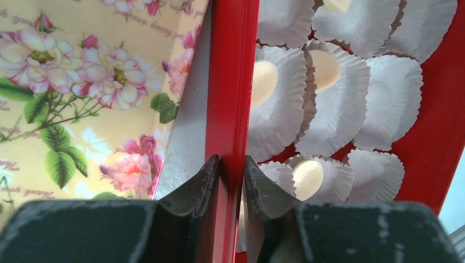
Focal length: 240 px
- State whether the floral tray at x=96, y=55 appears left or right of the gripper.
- left
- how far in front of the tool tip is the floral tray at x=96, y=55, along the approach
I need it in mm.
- about 39 mm
